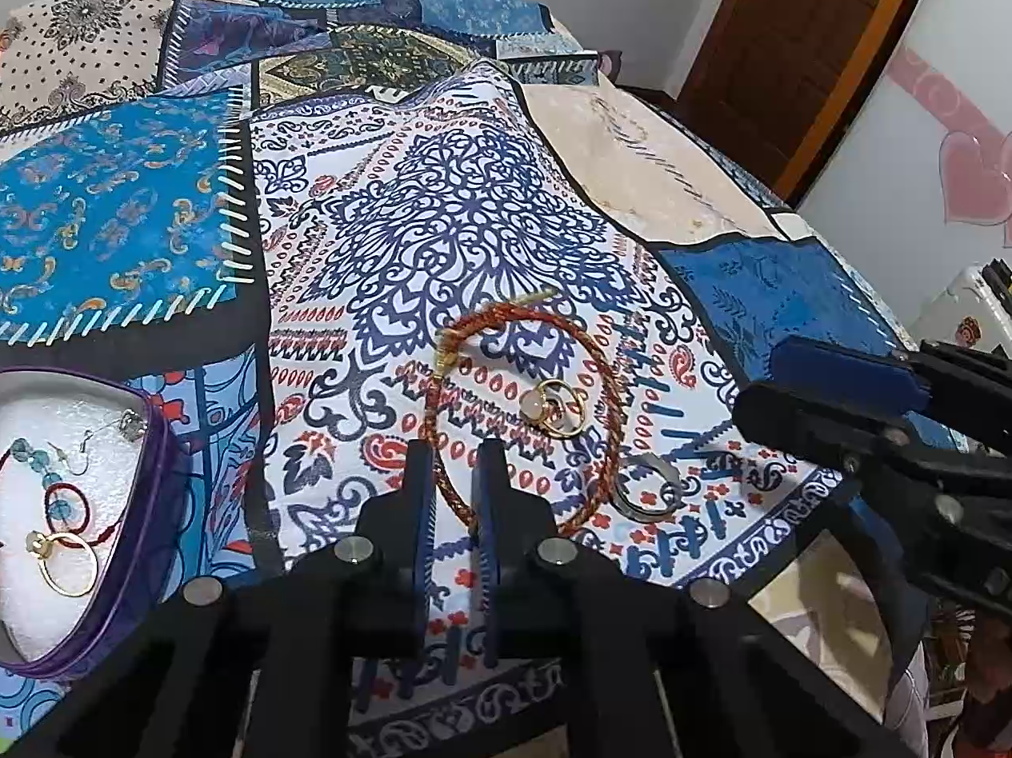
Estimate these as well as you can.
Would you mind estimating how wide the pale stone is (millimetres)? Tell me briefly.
roughly 21 mm
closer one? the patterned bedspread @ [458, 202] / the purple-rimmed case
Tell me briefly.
the purple-rimmed case
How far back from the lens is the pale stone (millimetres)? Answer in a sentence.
I'd estimate 145 mm.
